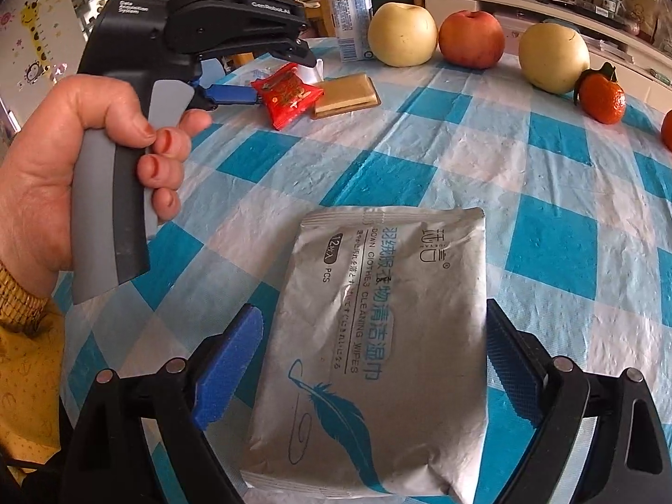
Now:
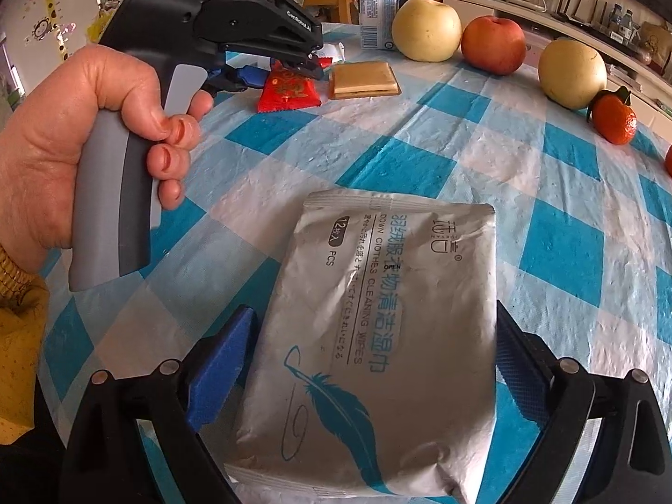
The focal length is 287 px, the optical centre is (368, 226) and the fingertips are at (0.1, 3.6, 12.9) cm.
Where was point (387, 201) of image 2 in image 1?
[379, 214]
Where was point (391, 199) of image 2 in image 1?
[383, 212]
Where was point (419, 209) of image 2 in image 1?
[410, 219]
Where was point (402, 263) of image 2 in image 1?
[392, 275]
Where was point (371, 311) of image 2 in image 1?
[365, 322]
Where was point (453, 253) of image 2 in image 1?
[441, 261]
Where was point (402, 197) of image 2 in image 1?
[394, 209]
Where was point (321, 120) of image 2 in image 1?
[304, 142]
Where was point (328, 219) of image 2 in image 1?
[324, 238]
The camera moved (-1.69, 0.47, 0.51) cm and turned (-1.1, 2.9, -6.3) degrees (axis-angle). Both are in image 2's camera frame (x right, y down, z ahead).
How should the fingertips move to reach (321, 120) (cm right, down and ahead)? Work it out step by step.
Match in image 1: (304, 142)
Lens distortion: small
Corrected for the turn = (304, 142) rotated by (1.1, -2.9, 6.3) degrees = (298, 127)
Parallax in x = 298 - 321 = -23 px
Pixels from centre = 298 - 368 = -70 px
Depth = (focal length × move right - pixels from centre × move ahead) / parallax = (287 × (-1.69) - (-70) × 0.51) / (-23) = (-485.03 - (-35.7)) / (-23) = -449.33 / (-23) = 19.5 cm
Right of the camera ≈ -3.4 cm
Down from the camera ≈ -7.6 cm
From the fingertips = (right, down, depth) - fingertips = (-3.4, -7.6, 19.5) - (0.1, 3.6, 12.9) = (-3.5, -11.2, 6.6) cm
Would closing now pinch that exact spot? no
